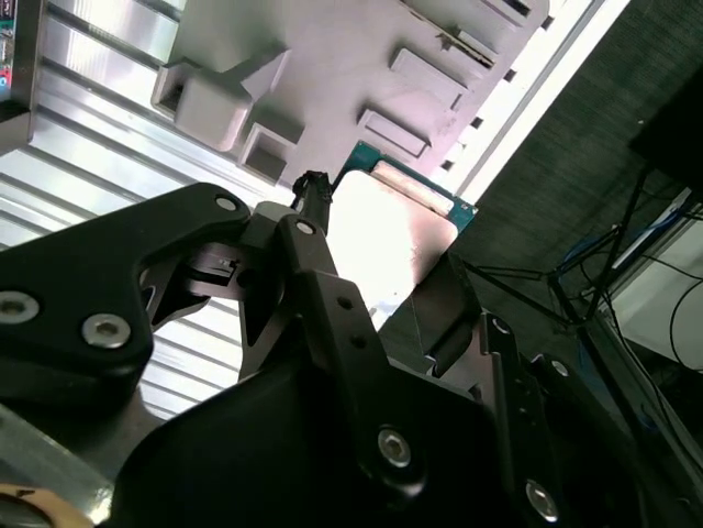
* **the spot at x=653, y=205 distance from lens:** 123.7 centimeters
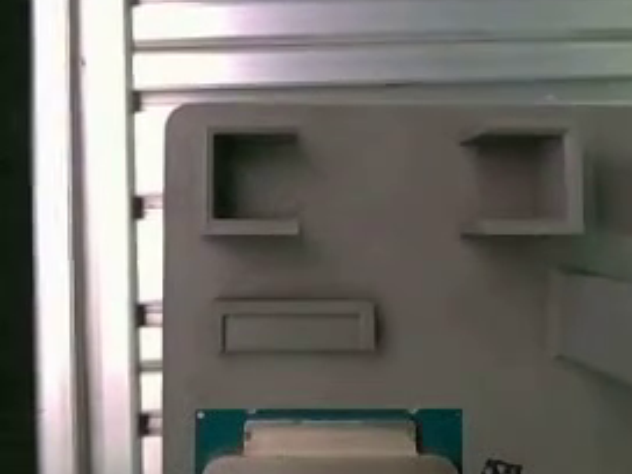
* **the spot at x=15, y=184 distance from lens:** 115.1 centimeters
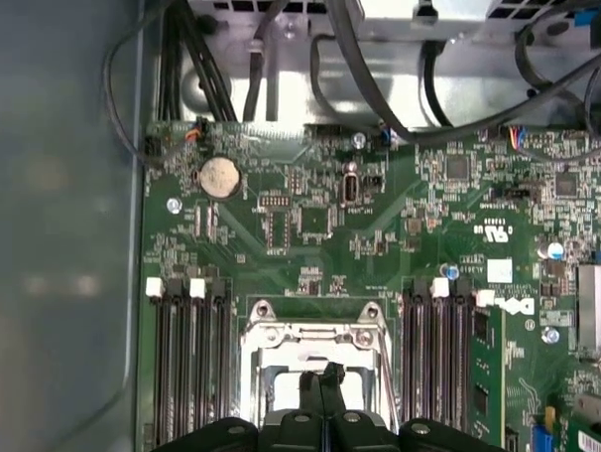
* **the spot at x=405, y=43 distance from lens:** 22.4 centimeters
